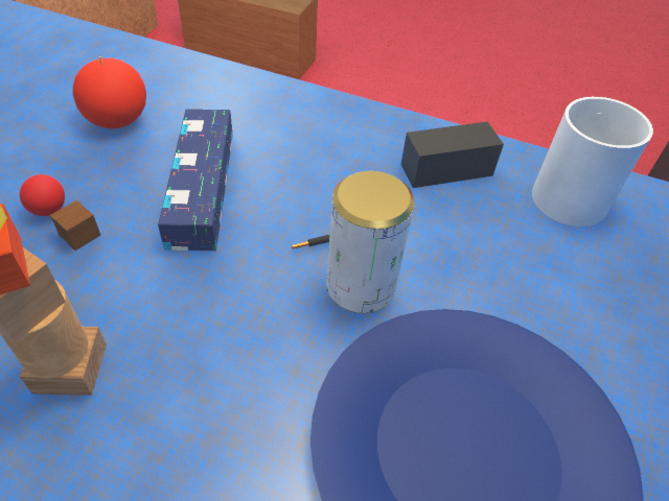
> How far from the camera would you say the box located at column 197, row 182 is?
~59.0 cm
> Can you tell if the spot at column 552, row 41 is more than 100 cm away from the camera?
yes
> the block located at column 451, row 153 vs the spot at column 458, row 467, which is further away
the block located at column 451, row 153
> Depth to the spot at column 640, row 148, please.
~55.9 cm
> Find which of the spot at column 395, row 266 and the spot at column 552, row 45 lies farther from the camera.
the spot at column 552, row 45
